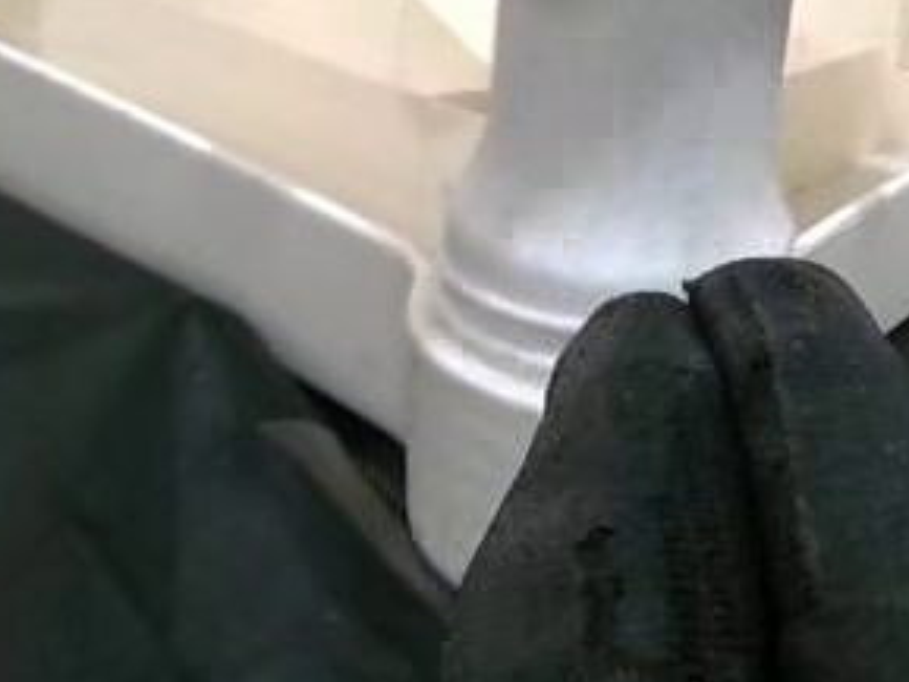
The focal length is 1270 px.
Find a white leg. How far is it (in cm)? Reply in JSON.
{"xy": [624, 171], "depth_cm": 15.3}
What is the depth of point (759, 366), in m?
0.078
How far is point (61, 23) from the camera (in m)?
0.316
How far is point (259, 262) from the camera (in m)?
0.215
